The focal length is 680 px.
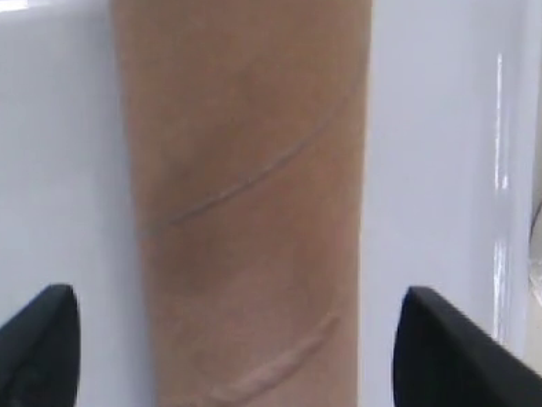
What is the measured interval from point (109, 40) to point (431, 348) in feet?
0.317

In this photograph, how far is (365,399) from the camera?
22.0 centimetres

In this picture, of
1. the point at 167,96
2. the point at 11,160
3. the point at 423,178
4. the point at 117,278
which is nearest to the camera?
the point at 167,96

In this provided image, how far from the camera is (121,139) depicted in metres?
0.160

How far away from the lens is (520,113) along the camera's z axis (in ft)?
0.662

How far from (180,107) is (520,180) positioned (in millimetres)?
123

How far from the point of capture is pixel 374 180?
0.632ft

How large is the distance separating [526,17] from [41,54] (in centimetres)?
13.1

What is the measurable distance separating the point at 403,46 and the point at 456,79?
21 millimetres

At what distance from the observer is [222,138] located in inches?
5.27

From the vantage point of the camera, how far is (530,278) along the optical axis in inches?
9.20

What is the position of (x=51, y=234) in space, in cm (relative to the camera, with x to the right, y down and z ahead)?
(-5.2, 0.7, 16.1)

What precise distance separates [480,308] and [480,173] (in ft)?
0.156

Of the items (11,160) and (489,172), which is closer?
(11,160)

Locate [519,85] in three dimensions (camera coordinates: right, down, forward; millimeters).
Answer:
(72, -34, 199)

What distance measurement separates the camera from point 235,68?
12.8cm

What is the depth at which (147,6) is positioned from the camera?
124 millimetres

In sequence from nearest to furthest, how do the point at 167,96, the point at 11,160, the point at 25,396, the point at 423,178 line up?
1. the point at 25,396
2. the point at 167,96
3. the point at 11,160
4. the point at 423,178

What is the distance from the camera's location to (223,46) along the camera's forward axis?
0.412ft

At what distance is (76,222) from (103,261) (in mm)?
13

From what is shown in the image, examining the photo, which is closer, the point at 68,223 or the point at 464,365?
the point at 464,365

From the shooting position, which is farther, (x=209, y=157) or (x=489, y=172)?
(x=489, y=172)

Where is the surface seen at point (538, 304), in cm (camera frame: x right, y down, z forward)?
(9.2, 3.4, 24.2)
